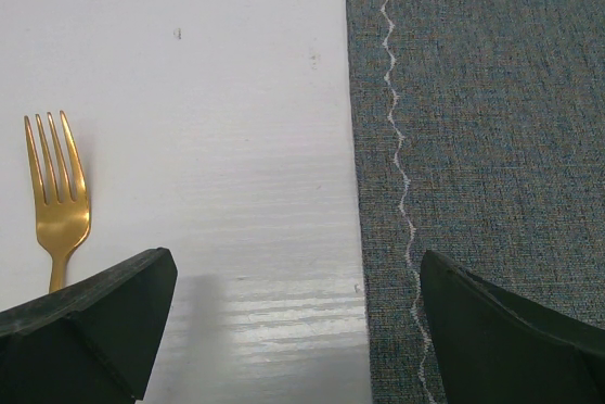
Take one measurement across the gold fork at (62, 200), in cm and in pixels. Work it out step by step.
Physical size: about 2.5 cm
Edge pixels: (35, 203), (88, 198)
Size in the image = sqrt((88 - 35)^2 + (203 - 198)^2) = 53 px
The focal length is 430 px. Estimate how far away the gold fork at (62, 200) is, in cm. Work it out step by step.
Depth = focal length * physical size / size in the image = 430 * 2.5 / 53 = 20.3 cm
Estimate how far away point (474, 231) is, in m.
0.188
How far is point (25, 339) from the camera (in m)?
0.075
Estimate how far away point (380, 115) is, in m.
0.210
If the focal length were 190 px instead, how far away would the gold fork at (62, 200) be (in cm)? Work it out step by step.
Depth = focal length * physical size / size in the image = 190 * 2.5 / 53 = 9.0 cm
